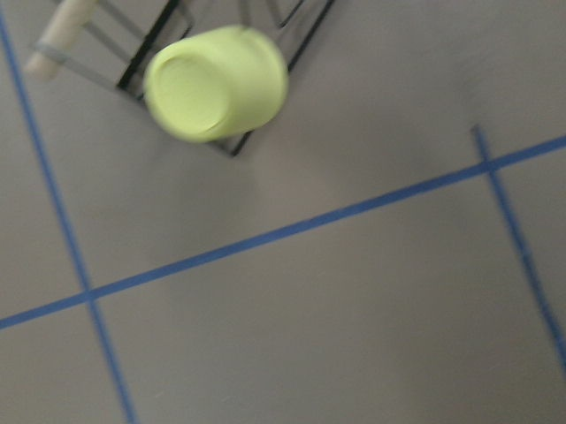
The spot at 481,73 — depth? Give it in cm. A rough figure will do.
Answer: About 37cm.
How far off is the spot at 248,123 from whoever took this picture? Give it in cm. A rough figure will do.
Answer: Estimated at 27cm.
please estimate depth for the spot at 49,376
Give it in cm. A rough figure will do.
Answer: I'd say 42cm.
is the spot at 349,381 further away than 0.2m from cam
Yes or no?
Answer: Yes.
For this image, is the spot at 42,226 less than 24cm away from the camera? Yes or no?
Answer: No.
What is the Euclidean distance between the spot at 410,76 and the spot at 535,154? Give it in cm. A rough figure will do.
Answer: Somewhere around 13cm.
